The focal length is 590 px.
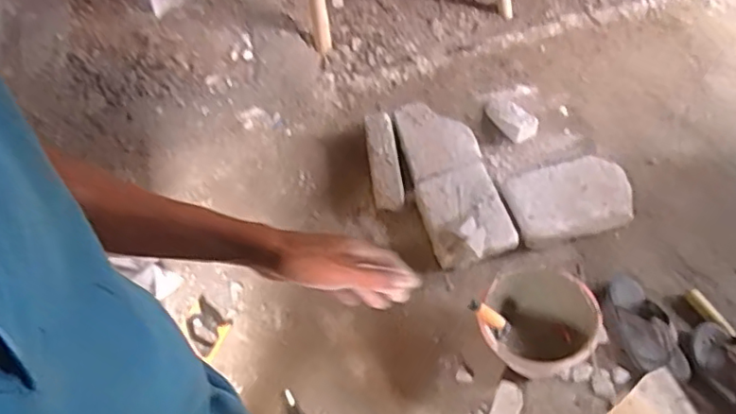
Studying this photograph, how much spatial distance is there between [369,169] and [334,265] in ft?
3.989

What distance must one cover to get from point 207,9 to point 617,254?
1868 millimetres

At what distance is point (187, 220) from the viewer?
521mm

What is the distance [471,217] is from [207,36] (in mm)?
1389

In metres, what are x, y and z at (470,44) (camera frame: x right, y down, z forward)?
(0.376, -0.595, 2.157)

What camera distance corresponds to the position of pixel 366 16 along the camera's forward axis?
2.396 meters

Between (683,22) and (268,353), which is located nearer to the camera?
(268,353)

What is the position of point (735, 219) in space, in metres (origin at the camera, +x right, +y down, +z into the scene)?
(1.000, 0.035, 1.600)

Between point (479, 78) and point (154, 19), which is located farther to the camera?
point (154, 19)

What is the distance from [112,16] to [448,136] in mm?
1704

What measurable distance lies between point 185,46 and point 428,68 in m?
0.965

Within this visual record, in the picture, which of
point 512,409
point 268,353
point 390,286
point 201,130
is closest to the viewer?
point 390,286

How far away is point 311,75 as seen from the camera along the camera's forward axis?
2113 mm

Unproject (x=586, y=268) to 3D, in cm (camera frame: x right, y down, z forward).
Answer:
(57.3, 16.3, 154.6)

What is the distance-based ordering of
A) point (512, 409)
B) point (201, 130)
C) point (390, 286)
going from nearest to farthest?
point (390, 286), point (512, 409), point (201, 130)

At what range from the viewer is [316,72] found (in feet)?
6.997

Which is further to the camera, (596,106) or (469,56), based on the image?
(469,56)

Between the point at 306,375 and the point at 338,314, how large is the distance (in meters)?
0.178

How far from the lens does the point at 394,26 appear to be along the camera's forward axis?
2.337 meters

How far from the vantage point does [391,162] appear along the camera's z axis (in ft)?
5.530

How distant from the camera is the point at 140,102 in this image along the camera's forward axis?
2.091 m

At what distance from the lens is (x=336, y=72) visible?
215.7 cm

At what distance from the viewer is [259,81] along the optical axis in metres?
2.091
